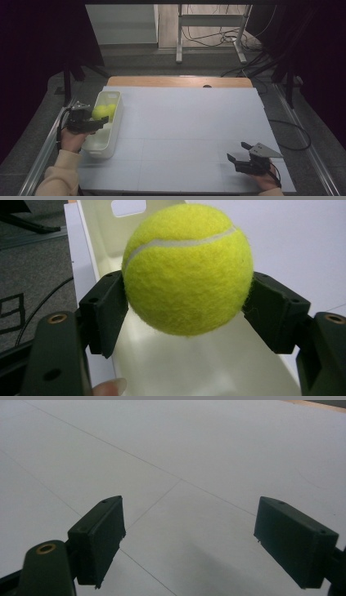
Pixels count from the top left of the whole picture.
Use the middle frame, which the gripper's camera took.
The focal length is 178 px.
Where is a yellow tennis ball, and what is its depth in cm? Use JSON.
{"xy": [188, 269], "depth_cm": 5.9}
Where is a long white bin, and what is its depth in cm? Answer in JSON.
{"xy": [212, 362], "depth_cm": 18.5}
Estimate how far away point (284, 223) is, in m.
0.303
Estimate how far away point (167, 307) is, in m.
0.065
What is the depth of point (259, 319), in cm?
8.5
